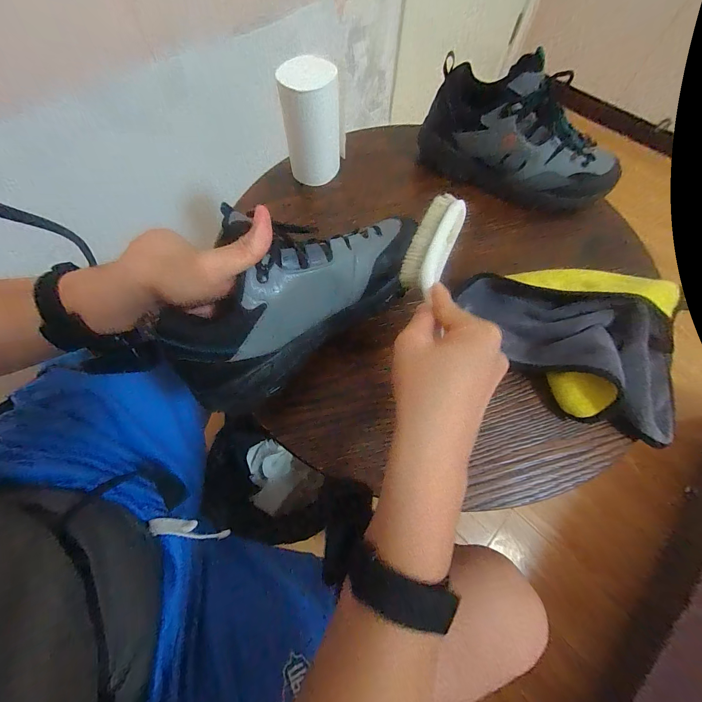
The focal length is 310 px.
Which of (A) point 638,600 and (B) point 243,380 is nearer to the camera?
(B) point 243,380

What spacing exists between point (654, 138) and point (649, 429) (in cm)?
184.7

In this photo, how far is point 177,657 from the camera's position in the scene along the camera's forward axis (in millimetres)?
295

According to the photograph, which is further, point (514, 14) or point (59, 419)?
point (514, 14)

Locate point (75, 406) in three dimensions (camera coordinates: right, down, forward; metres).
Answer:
(-0.346, 0.070, 0.393)

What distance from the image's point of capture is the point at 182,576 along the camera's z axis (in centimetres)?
33.4

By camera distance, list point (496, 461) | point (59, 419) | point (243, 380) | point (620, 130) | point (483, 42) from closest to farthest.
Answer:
point (243, 380) → point (496, 461) → point (59, 419) → point (483, 42) → point (620, 130)

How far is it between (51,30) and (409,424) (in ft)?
2.906

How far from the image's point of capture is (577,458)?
315 mm

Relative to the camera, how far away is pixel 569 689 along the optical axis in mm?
651

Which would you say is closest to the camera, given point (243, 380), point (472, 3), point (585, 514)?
point (243, 380)

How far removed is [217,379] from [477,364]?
206mm

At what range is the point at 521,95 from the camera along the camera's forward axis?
0.378 m

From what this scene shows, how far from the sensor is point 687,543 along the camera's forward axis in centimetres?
78.0

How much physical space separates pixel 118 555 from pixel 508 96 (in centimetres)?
67.9

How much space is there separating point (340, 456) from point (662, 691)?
2.598ft

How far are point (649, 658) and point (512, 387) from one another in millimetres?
741

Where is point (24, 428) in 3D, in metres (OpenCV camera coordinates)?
(-0.389, 0.092, 0.372)

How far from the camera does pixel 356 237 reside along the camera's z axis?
0.953 feet

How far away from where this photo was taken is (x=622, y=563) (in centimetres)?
76.8

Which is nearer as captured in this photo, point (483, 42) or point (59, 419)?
point (59, 419)

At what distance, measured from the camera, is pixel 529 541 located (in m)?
0.777

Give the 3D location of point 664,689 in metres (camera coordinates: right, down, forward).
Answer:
(0.559, 0.604, 0.559)
